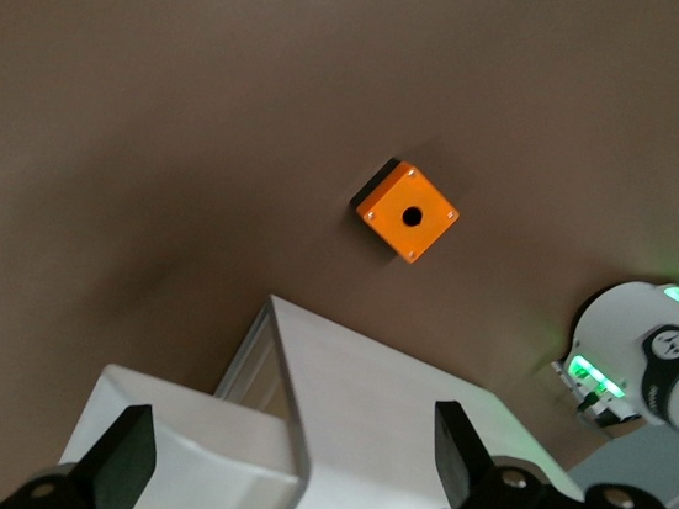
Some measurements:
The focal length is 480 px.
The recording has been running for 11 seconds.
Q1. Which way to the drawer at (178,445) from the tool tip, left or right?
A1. The answer is left.

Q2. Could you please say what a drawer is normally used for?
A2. Storing things.

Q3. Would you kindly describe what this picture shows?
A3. Two black gripper fingers are at the bottom of the view, near a white drawer unit, with an orange and black cube-shaped object on a brown surface and a white device with green lights at the right.

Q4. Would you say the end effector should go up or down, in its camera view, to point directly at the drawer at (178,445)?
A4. Move the hand down.

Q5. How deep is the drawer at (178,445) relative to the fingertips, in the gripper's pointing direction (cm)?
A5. Around 10.0 centimetres to go.

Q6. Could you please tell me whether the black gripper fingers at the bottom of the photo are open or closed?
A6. They are open.

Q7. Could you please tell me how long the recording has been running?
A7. The recording has been running for 11 seconds.

